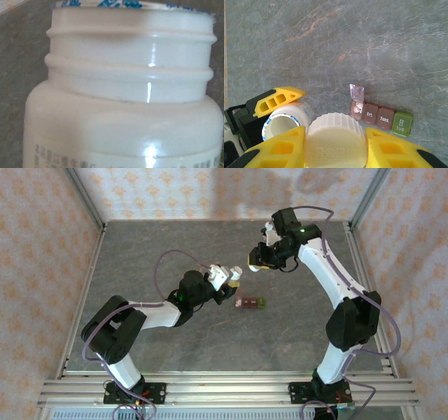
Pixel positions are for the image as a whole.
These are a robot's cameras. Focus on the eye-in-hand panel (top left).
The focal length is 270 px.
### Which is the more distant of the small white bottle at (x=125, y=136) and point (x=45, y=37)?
The more distant is point (x=45, y=37).

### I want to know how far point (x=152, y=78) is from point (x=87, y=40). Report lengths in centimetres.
It comes to 1.5 cm.

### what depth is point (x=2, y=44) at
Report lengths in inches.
I'd estimate 16.5 in.

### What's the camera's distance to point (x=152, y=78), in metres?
Approximately 0.051 m.

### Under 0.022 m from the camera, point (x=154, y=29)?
No.

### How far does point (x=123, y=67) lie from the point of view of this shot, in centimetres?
About 5.1 cm from the camera.

